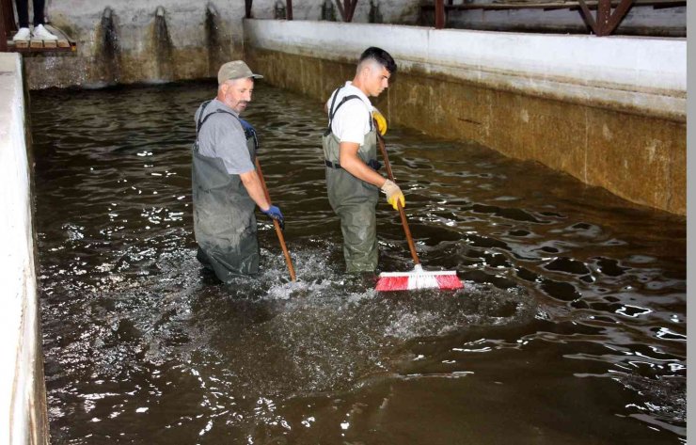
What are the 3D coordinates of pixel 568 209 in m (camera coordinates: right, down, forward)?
(2.37, -0.14, 7.77)

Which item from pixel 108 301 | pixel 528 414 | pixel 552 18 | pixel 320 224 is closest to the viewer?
pixel 528 414

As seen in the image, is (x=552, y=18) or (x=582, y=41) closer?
(x=582, y=41)

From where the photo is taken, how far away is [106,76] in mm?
18969

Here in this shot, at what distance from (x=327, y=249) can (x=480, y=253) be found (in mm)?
1437

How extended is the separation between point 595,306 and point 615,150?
9.95ft

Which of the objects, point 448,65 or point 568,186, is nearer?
point 568,186

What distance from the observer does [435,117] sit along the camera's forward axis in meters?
11.5

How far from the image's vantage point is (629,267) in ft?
20.3

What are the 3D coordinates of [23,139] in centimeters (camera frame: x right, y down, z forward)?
(-307, -78, 684)

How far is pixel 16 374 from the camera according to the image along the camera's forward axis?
7.16 ft

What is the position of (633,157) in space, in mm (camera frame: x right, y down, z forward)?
(3049, -693, 7707)

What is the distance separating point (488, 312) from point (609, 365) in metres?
1.04

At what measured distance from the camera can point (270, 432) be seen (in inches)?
158

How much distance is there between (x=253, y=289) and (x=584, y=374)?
265 centimetres

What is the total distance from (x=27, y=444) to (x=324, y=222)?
562cm

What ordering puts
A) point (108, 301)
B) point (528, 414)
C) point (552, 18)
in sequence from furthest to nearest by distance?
point (552, 18)
point (108, 301)
point (528, 414)

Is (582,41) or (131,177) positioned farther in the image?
(131,177)

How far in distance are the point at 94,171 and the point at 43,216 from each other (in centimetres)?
217

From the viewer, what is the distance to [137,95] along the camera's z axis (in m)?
17.5

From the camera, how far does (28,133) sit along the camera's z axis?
31.7 feet

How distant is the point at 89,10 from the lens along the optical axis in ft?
61.0

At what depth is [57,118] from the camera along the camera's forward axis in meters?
14.5
